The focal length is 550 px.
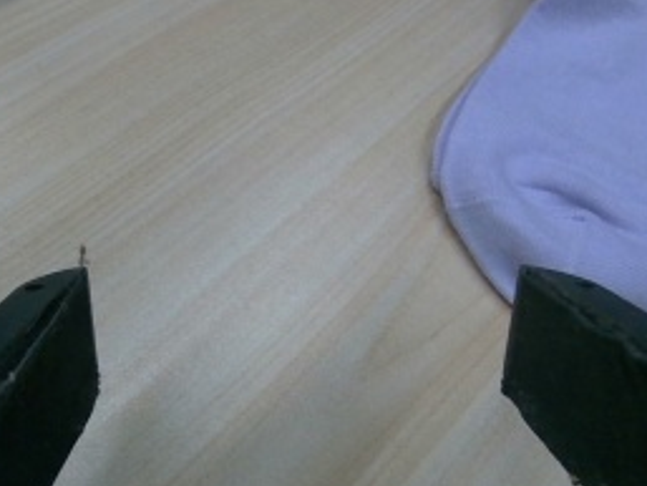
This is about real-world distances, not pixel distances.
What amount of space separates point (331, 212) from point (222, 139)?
0.040 meters

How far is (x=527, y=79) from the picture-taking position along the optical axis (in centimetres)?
19.8

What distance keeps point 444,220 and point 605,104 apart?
0.269 ft

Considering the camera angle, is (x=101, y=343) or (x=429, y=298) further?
(x=429, y=298)

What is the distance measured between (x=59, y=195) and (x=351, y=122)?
9.0 cm

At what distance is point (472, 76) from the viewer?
0.195 metres

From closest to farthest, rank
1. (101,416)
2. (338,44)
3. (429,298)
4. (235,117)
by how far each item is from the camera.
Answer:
(101,416), (429,298), (235,117), (338,44)

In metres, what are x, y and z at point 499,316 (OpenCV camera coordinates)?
(0.045, 0.019, 0.147)

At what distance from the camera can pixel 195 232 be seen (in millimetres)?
144

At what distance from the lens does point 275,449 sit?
119 mm

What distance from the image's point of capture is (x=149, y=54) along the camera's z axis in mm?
175

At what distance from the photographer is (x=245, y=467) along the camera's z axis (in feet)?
0.380

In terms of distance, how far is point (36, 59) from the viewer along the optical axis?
0.544ft

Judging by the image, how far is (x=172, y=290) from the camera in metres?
0.134

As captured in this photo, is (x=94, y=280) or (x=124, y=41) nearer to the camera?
(x=94, y=280)

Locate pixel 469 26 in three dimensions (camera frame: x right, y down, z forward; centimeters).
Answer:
(5.3, -7.9, 20.9)

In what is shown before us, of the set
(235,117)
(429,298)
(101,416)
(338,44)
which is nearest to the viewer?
(101,416)

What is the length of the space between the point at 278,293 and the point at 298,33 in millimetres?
100

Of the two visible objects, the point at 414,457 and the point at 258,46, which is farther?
the point at 258,46

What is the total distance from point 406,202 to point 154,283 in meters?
0.075

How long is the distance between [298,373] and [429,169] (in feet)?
0.250

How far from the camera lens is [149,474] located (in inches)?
4.38

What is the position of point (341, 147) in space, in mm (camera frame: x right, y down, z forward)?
(5, -29, 168)
